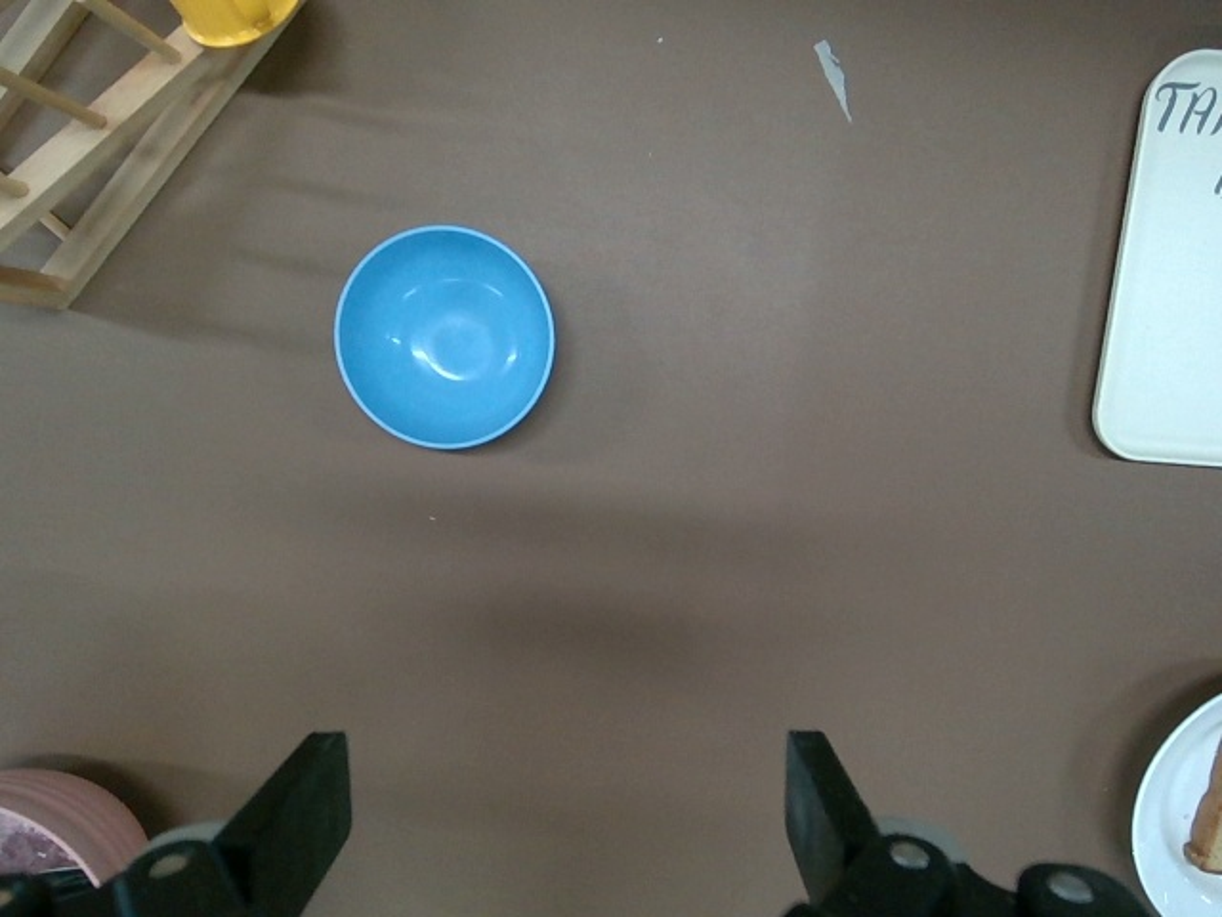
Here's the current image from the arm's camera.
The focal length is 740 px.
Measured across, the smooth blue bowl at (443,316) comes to thirteen centimetres.
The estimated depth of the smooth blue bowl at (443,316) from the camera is forty-eight centimetres.
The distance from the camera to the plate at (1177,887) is fifty-four centimetres.
